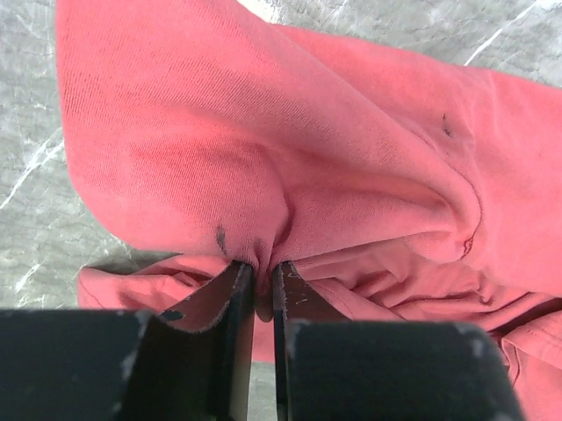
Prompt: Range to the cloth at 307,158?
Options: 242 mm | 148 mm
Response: 148 mm

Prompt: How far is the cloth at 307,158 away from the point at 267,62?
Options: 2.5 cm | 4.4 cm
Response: 4.4 cm

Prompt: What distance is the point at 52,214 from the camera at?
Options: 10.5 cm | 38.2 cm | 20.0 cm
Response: 20.0 cm

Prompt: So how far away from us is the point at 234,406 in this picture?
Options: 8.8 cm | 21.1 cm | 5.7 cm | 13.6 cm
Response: 8.8 cm

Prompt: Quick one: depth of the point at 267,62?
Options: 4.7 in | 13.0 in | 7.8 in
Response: 4.7 in

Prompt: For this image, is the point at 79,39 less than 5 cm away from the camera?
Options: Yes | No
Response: No

